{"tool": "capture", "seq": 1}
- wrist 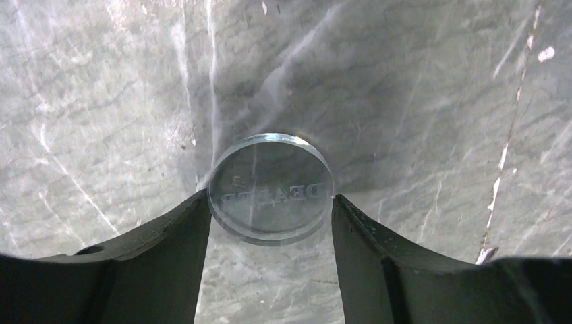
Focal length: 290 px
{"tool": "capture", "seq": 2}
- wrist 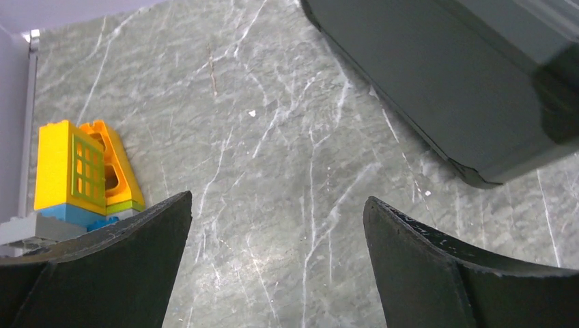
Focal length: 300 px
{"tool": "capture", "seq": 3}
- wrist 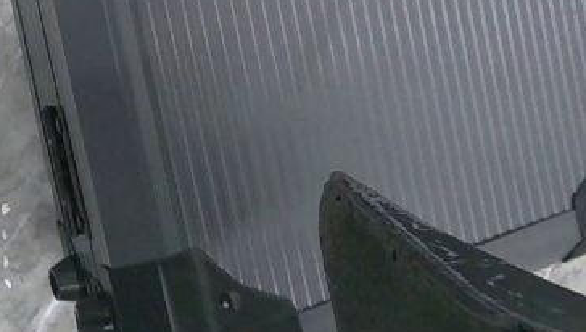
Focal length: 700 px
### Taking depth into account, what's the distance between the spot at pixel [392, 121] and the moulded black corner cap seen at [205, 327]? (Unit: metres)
0.085

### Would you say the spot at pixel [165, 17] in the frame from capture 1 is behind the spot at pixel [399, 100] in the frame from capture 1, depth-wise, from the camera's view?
nope

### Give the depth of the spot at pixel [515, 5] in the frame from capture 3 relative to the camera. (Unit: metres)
0.247

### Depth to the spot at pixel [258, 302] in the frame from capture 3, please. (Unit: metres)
0.206

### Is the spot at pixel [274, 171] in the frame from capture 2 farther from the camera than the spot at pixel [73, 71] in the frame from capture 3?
yep

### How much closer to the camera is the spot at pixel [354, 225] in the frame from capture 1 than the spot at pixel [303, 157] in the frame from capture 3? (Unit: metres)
0.107

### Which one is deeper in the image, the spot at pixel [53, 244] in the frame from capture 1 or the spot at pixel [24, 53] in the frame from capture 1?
spot at pixel [53, 244] in the frame from capture 1

